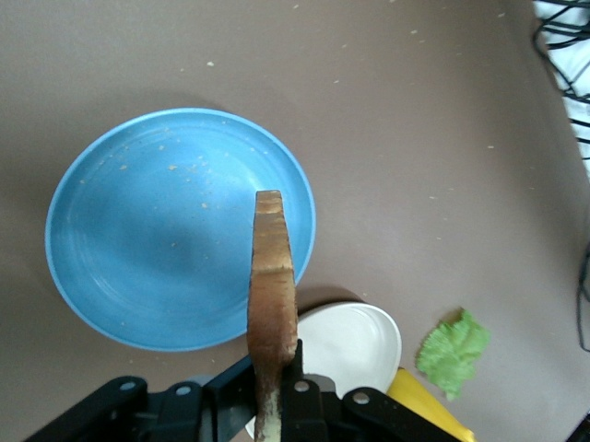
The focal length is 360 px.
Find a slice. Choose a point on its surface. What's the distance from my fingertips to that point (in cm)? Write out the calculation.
Where the fingertips would meet: at (275, 360), depth ≈ 16.4 cm
Slice: at (272, 276), depth ≈ 13.4 cm
Ahead = object depth − fingertip depth = 13.4 − 16.4 = -3.0 cm
Right of the fingertips ≈ 0.1 cm
Down from the fingertips ≈ -4.3 cm
Total distance = √(ahead² + right² + down²) = √((-3.0)² + 0.1² + (-4.3)²) = 5.2 cm
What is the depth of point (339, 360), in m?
0.43
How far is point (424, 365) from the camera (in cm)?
52.6
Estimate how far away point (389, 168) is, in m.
0.37
